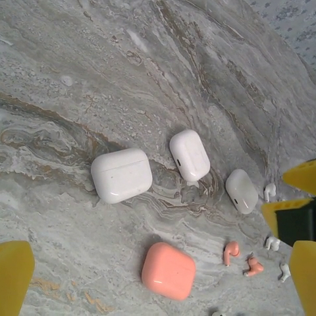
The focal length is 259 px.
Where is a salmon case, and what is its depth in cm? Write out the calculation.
Position in the image: (168, 271)
Endpoints: (161, 294), (176, 248)
Apparent size = √((176 − 161)² + (294 − 248)²) = 48 px
Actual size ≈ 4.3 cm
Depth = focal length × actual size / apparent size = 259 × 4.3 / 48 = 23.2 cm
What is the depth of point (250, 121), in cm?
44.5
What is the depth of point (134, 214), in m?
0.253
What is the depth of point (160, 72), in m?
0.321
